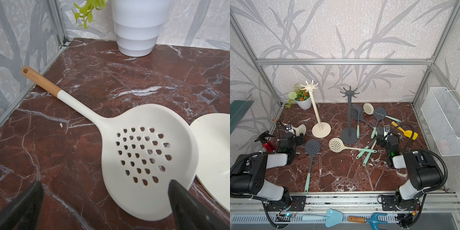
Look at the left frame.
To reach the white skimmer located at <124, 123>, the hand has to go right.
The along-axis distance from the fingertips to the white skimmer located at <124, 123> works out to 9 cm.
